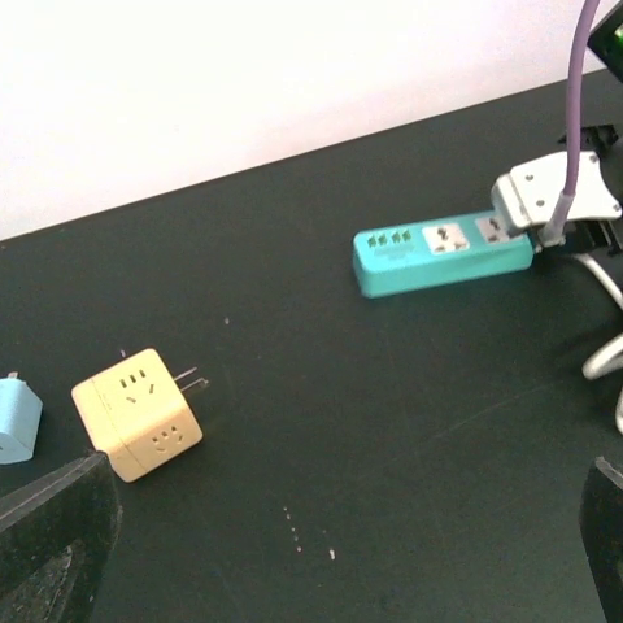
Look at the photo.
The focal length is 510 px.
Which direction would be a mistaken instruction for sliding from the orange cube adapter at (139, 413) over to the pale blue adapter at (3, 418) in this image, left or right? Right.
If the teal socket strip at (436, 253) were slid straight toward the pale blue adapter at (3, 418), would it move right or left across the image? Left.
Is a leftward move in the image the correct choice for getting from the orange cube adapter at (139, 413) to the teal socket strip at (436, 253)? No.
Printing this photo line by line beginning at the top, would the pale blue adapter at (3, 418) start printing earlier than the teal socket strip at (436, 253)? No.
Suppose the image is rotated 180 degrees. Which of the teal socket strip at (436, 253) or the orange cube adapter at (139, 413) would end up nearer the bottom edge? The teal socket strip.
